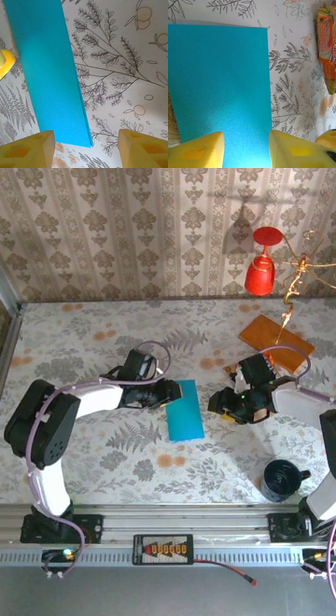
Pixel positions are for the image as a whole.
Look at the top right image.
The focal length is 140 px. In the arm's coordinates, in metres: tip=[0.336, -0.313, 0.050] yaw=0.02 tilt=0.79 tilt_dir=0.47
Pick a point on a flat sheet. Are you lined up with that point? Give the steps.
Flat sheet: pixel (216, 82)
Where the gripper would land, going straight down: (223, 125)
Error right in the image ≈ -0.005 m
Error up in the image ≈ 0.036 m
Image right, in the arm's axes = (cos(yaw), sin(yaw)) = (cos(0.02), sin(0.02)) = (1.000, 0.020)
Image up, in the arm's axes = (-sin(yaw), cos(yaw)) = (-0.020, 1.000)
Move = error right × image right + error up × image up = -0.005 × (1.000, 0.020) + 0.036 × (-0.020, 1.000) = (-0.006, 0.036) m
New position = tip + move = (0.336, -0.313) + (-0.006, 0.036) = (0.330, -0.277) m
Distance to move = √((-0.006)² + 0.036²) = 0.036 m
Lined up (within 0.02 m)? 0.036 ≥ 0.02, so no
